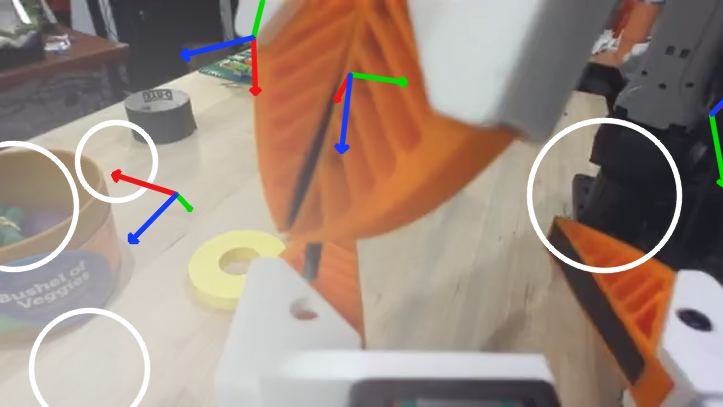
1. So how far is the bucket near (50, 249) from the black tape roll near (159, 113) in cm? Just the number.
32.0
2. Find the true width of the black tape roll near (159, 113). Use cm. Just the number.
8.2
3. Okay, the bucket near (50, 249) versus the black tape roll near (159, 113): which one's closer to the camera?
bucket
